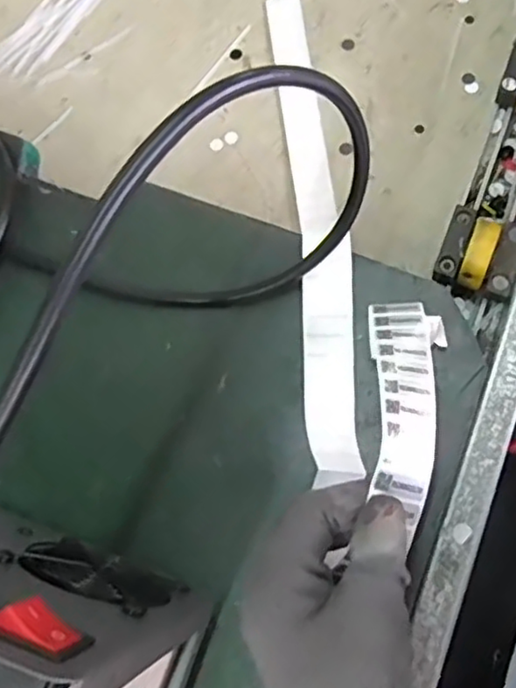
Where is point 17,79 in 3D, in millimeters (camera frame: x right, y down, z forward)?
(-207, -232, 581)

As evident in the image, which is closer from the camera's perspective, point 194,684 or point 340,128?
point 194,684

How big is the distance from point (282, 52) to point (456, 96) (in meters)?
0.153

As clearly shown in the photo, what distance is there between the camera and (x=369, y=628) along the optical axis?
0.854 feet

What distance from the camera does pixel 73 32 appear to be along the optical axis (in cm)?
58.2

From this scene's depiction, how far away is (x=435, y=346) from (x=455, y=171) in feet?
0.629

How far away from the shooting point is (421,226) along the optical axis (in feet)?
1.578

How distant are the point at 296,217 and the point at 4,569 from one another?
31.2 centimetres

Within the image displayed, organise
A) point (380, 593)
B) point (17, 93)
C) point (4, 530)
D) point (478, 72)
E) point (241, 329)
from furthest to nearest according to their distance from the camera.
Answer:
point (17, 93)
point (478, 72)
point (241, 329)
point (4, 530)
point (380, 593)

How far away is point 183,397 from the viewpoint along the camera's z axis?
15.99 inches

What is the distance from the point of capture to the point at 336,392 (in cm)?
37.4

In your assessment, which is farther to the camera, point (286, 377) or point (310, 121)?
point (310, 121)

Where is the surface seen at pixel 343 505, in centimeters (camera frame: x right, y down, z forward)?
(3.9, 7.0, 29.2)

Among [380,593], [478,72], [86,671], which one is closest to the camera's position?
[86,671]

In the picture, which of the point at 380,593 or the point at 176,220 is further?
the point at 176,220

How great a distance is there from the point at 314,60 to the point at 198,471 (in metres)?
0.354

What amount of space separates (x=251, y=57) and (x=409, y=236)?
21.5 cm

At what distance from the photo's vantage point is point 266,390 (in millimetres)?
383

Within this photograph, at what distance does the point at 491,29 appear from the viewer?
1.663 feet

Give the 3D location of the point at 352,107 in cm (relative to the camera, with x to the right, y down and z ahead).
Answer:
(4.4, -11.1, 29.1)

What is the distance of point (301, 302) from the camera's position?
15.38 inches

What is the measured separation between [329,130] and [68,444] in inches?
11.94

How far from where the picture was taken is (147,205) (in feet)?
1.362
